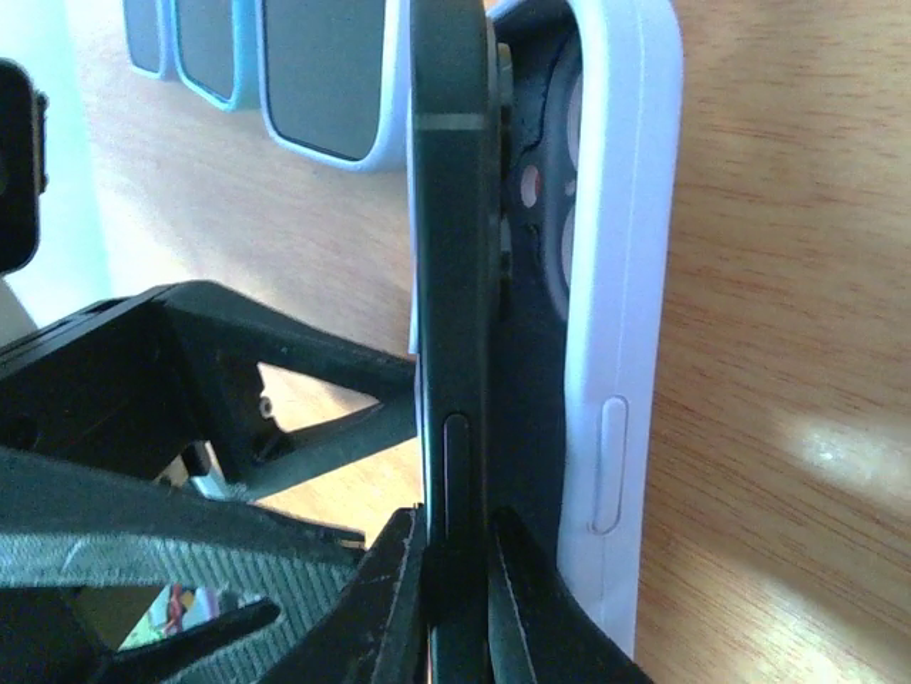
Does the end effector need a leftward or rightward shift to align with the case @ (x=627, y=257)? Should be right.
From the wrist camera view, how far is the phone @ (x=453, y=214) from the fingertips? My estimate: 6.0 centimetres.
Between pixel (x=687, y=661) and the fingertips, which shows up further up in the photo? In the photo, the fingertips appear further up.
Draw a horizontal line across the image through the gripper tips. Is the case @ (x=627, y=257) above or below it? The case @ (x=627, y=257) appears above the gripper tips in the image.
